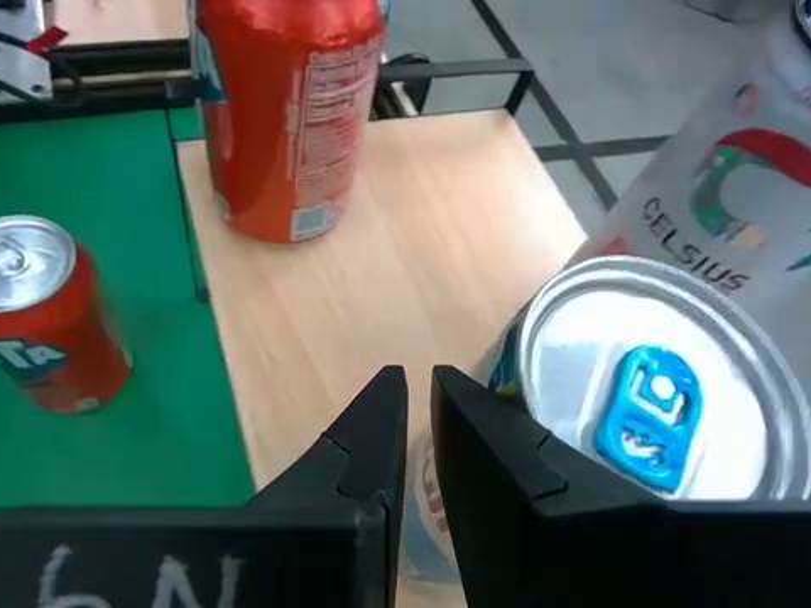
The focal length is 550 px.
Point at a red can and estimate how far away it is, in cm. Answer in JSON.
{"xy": [288, 53], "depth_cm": 16.6}
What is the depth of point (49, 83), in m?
0.45
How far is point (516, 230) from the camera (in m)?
0.28
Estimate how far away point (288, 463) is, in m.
0.20
